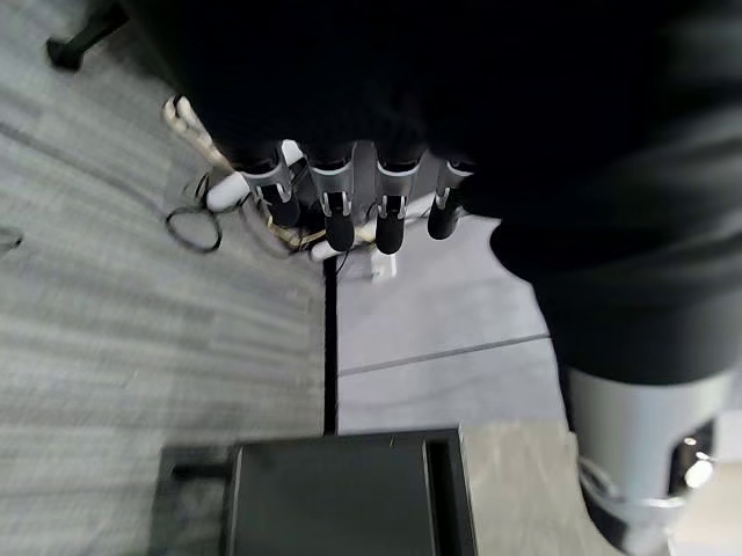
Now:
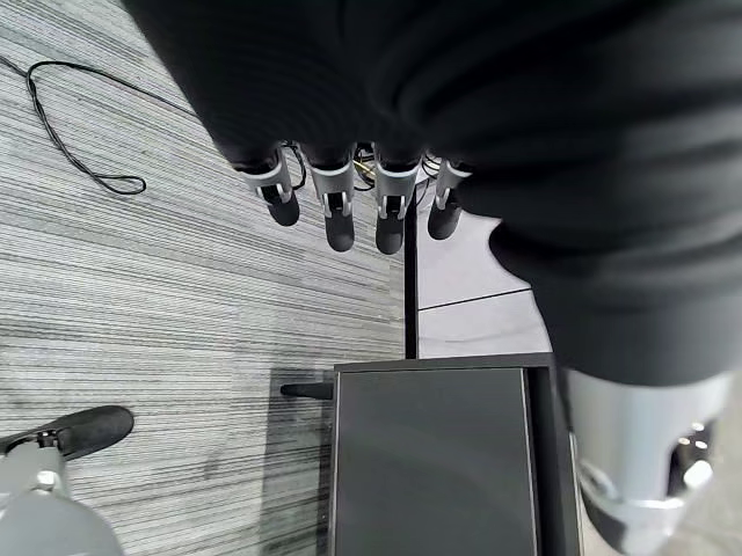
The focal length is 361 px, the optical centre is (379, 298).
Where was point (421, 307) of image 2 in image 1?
[341, 372]
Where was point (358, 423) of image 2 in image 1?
[256, 511]
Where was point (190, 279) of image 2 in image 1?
[67, 344]
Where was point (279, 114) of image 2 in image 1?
on the gripper
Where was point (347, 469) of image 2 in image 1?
out of view
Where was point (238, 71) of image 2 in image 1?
on the gripper
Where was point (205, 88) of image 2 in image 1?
on the gripper
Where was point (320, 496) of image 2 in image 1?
out of view
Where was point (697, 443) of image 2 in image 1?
on the gripper
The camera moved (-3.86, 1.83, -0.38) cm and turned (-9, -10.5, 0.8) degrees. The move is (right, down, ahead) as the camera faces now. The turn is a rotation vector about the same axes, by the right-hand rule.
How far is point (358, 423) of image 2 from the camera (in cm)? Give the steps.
Match in image 1: (256, 511)
Lens distortion: small
Without the rotation = (256, 511) rotated by (9, 10.5, -0.8) degrees = (335, 435)
Shift in x = 335 − 358 = -23 px
Pixels from centre = 335 − 379 = -44 px
Depth = (focal length × move right − pixels from centre × move ahead) ÷ shift = (361 × (-3.86) − (-44) × (-0.38)) ÷ (-23) = (-1393.46 − 16.72) ÷ (-23) = -1410.18 ÷ (-23) = 61.3 cm
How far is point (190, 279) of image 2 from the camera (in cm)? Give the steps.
Match in image 1: (67, 344)
Lens distortion: small
Without the rotation = (67, 344) rotated by (9, 10.5, -0.8) degrees = (170, 288)
Shift in x = 170 − 190 = -20 px
Pixels from centre = 170 − 379 = -209 px
Depth = (focal length × move right − pixels from centre × move ahead) ÷ shift = (361 × (-3.86) − (-209) × (-0.38)) ÷ (-20) = (-1393.46 − 79.42) ÷ (-20) = -1472.88 ÷ (-20) = 73.6 cm
